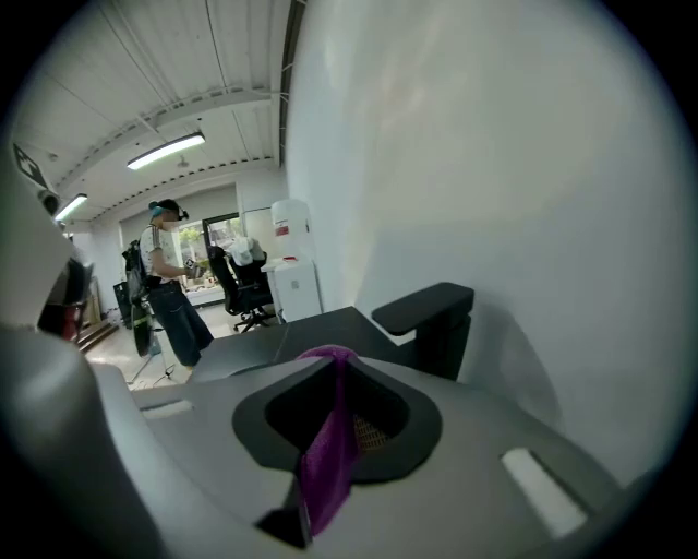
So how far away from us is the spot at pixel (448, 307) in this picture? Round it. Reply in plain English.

That's 13 centimeters.

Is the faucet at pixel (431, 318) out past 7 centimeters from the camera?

Yes

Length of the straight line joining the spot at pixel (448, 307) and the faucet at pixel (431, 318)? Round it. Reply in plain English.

They're about 2 centimeters apart.

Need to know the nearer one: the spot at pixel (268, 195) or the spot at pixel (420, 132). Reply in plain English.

It looks like the spot at pixel (420, 132) is nearer.

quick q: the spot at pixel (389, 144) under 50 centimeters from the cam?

Yes

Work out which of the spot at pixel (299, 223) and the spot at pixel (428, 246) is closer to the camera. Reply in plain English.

The spot at pixel (428, 246) is the nearer one.

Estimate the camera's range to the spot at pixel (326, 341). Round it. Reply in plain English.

41 centimeters from the camera.

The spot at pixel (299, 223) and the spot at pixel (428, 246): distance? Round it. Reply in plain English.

Straight line: 107 centimeters.

